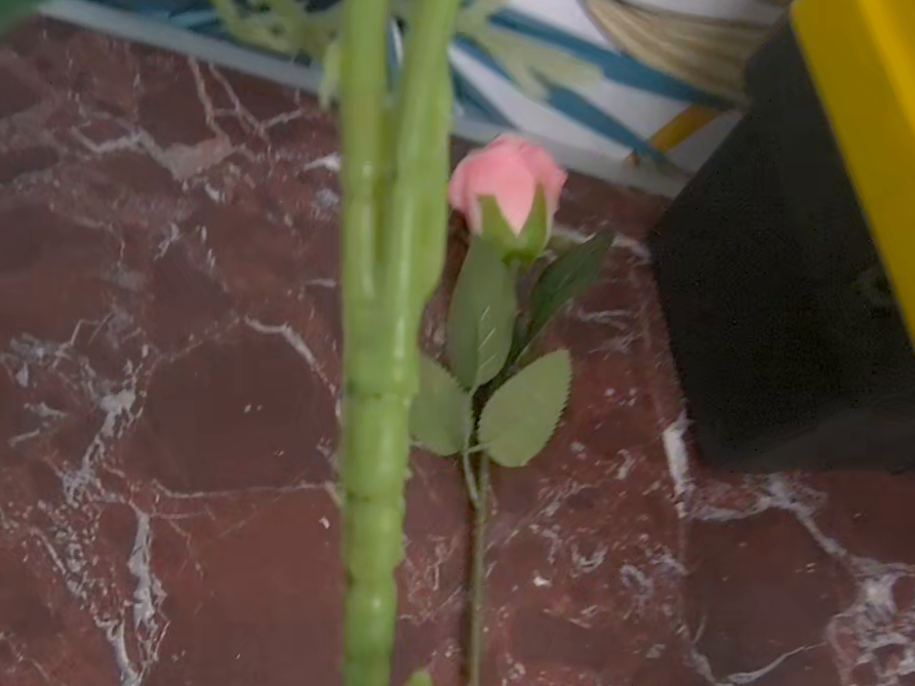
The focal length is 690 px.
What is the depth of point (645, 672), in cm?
30.9
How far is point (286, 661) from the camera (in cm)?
27.7
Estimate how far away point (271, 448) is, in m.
0.31
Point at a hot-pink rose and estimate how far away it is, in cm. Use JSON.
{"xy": [505, 171], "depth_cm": 34.0}
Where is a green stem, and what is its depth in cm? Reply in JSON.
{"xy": [477, 475], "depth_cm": 32.5}
